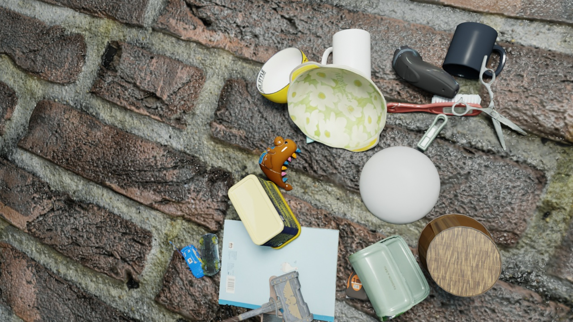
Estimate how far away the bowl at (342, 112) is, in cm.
77.7
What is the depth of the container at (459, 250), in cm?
66.5
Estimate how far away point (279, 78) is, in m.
0.804
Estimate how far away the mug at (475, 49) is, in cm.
73.9
